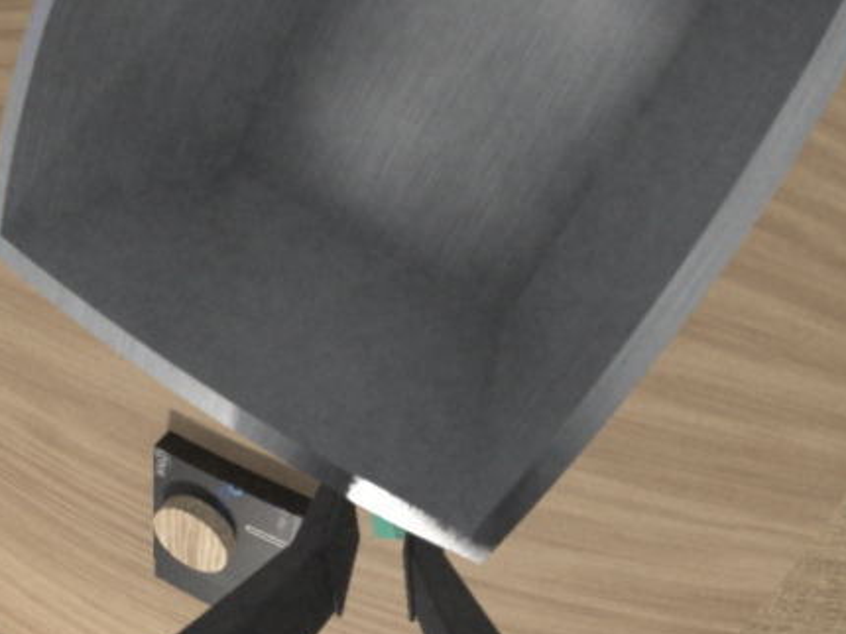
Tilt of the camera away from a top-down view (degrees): 24
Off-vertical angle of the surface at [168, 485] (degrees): 89
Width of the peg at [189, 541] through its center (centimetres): 3
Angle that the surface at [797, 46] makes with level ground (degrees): 90
